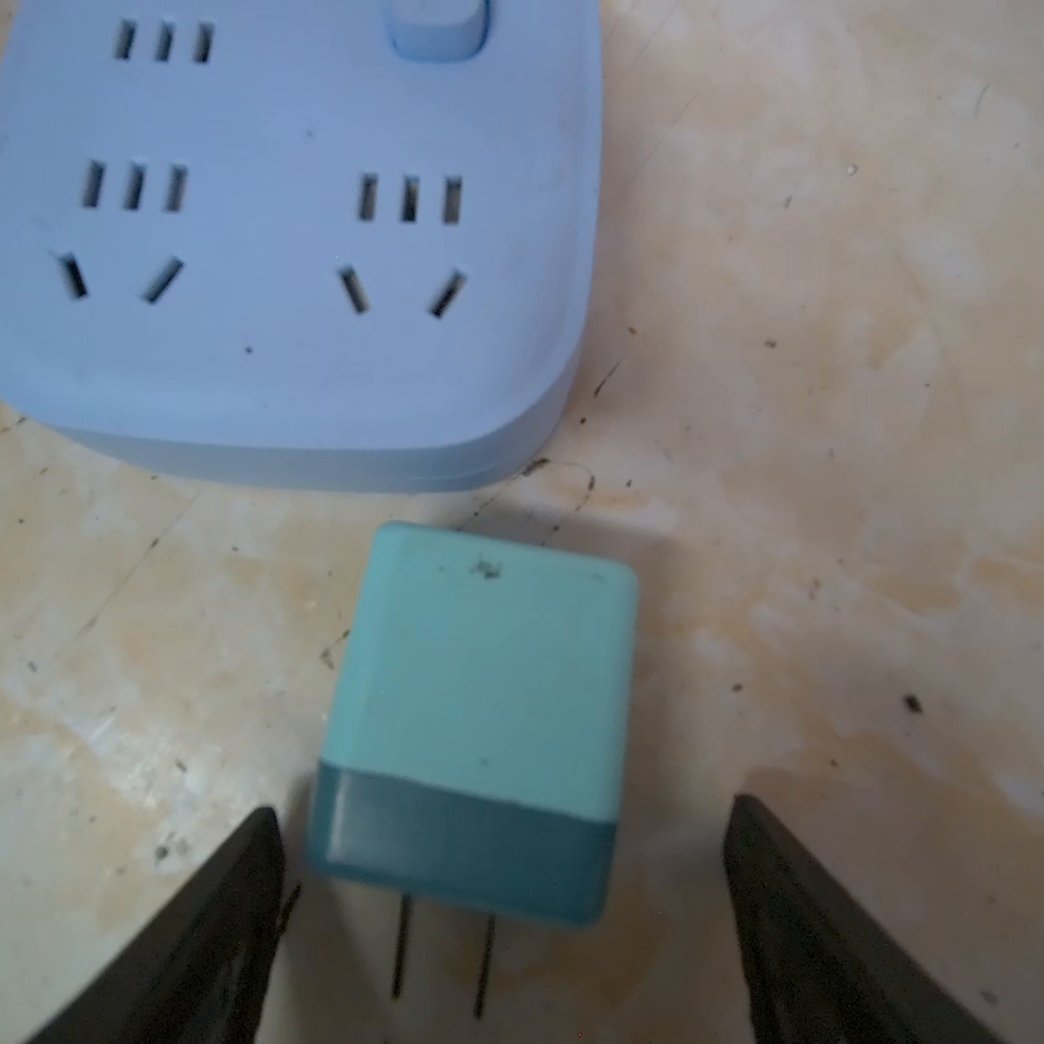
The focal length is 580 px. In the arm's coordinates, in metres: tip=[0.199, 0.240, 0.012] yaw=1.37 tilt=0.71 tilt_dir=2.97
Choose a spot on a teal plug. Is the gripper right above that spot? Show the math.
Teal plug: pixel (482, 688)
Going straight down, the gripper lands at: (494, 846)
Gap right in the picture ≈ -0.002 m
Gap up in the picture ≈ 0.024 m
Picture right, in the arm's axes = (cos(yaw), sin(yaw)) = (cos(1.37), sin(1.37)) = (0.199, 0.980)
Picture up, in the arm's axes = (-sin(yaw), cos(yaw)) = (-0.980, 0.199)
Move = gap right × picture right + gap up × picture up = -0.002 × (0.199, 0.980) + 0.024 × (-0.980, 0.199) = (-0.024, 0.003) m
New position = tip + move = (0.199, 0.240) + (-0.024, 0.003) = (0.175, 0.243) m
Distance to move = √((-0.024)² + 0.003²) = 0.024 m
Lined up (within 0.02 m)? 0.024 ≥ 0.02, so no
